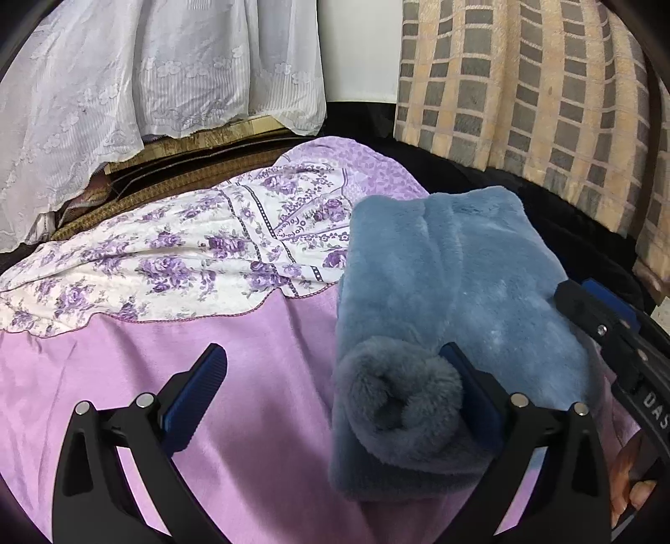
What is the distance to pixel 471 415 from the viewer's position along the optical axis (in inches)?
2.85

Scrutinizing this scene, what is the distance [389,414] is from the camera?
3.17 inches

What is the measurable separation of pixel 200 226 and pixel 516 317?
1.016 ft

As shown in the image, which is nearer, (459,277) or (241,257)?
(459,277)

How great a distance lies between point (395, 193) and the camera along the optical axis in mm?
342

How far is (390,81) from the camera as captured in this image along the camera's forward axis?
454mm

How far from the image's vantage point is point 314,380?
0.16 m

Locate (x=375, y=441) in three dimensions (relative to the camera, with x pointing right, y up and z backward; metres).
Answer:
(0.015, -0.059, -0.076)

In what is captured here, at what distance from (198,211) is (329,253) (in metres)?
0.18

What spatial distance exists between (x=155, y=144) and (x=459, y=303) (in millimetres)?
580

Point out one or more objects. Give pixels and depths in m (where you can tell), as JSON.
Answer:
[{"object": "white lace curtain", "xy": [146, 75]}, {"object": "lilac bed sheet", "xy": [260, 401], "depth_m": 0.145}, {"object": "checked tan-and-grey curtain", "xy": [523, 92]}, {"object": "rolled cuff", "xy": [398, 397], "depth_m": 0.083}, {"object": "blue-grey fleecy garment", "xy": [452, 268], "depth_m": 0.132}]

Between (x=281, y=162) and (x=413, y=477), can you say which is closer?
(x=413, y=477)

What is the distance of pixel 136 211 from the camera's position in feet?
1.07

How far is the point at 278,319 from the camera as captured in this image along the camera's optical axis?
197mm

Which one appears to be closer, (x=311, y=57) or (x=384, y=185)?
(x=384, y=185)

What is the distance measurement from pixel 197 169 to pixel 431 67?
499mm

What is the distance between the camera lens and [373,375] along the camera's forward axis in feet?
0.27

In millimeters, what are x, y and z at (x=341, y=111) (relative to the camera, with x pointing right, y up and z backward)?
(28, 447, -600)
